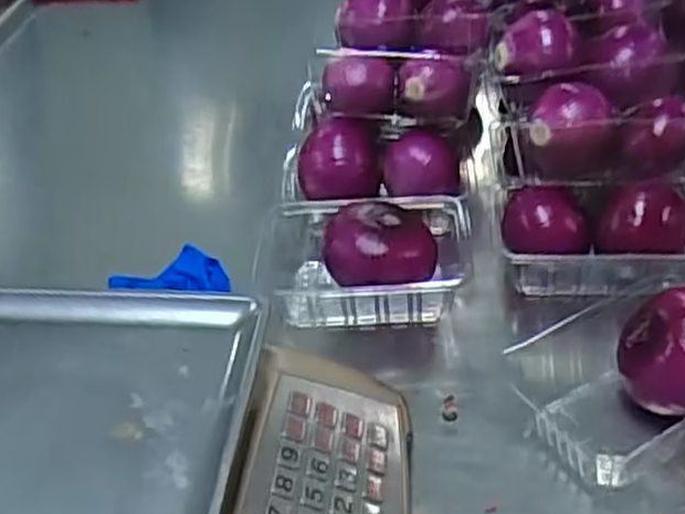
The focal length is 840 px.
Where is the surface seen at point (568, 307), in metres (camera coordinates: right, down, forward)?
(0.193, 0.043, 0.700)

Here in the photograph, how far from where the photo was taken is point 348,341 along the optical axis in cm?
69.2

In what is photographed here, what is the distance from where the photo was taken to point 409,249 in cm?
67.8

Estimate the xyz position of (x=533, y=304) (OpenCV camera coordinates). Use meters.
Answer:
(0.163, 0.040, 0.703)

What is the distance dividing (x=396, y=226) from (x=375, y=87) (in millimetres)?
191

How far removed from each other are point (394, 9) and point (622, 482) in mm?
532

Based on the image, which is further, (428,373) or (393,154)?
(393,154)

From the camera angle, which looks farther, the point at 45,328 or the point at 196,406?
the point at 45,328

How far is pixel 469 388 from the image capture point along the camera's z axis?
622 mm

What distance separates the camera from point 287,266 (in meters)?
0.785

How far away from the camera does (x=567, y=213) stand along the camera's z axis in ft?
2.282

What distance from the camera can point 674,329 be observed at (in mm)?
554

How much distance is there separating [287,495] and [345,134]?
14.68 inches

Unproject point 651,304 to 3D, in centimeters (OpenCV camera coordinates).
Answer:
(22.2, 3.4, 58.6)

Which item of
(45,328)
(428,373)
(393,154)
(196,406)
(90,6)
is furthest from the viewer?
(90,6)

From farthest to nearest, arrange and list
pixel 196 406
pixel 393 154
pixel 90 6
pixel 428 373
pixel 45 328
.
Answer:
pixel 90 6, pixel 393 154, pixel 428 373, pixel 45 328, pixel 196 406

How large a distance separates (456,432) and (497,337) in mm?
110

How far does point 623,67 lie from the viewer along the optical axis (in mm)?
754

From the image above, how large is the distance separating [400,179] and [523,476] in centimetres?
33.4

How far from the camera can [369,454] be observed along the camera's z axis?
1.792ft

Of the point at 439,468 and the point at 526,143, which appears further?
the point at 526,143

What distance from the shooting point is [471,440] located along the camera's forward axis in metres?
0.589

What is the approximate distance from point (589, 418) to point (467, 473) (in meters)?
0.102
